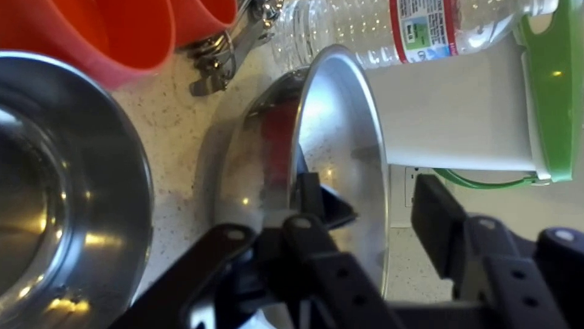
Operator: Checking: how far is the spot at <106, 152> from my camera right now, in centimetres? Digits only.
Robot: 15.2
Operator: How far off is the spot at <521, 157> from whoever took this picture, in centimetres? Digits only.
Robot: 38.4
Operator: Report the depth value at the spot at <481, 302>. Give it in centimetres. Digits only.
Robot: 9.9
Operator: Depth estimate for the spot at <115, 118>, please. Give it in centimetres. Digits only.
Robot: 14.6
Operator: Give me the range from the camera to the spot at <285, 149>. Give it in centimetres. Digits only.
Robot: 20.6
